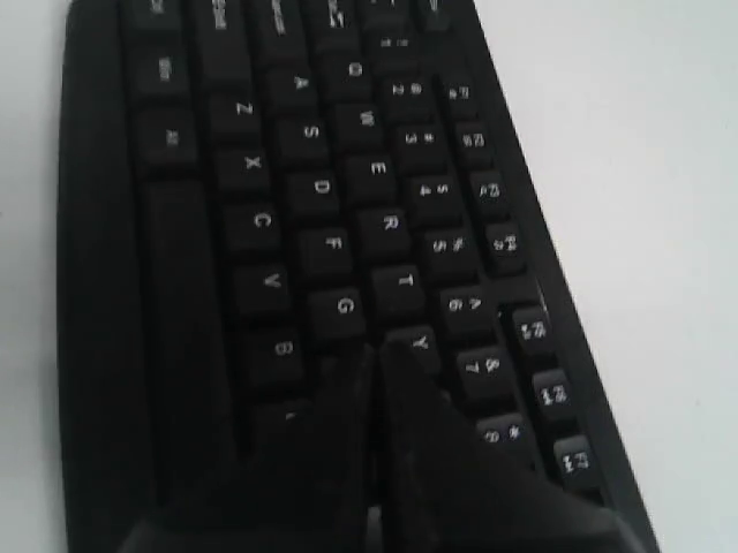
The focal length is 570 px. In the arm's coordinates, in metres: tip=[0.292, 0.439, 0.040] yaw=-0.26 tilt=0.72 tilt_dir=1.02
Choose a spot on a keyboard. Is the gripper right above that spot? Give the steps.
Keyboard: at (295, 183)
Where the gripper would land: (345, 417)
Offset right in the picture ≈ -0.015 m
Offset up in the picture ≈ 0.065 m
Picture right, in the arm's axes = (cos(yaw), sin(yaw)) = (cos(-0.26), sin(-0.26)) = (0.966, -0.257)
Picture up, in the arm's axes = (-sin(yaw), cos(yaw)) = (0.257, 0.966)
Move = offset right × picture right + offset up × picture up = -0.015 × (0.966, -0.257) + 0.065 × (0.257, 0.966) = (0.002, 0.067) m
Goal = tip + move = (0.292, 0.439) + (0.002, 0.067) = (0.294, 0.506) m
Distance to move = √(0.002² + 0.067²) = 0.067 m
Lined up (within 0.02 m)? 0.067 ≥ 0.02, so no
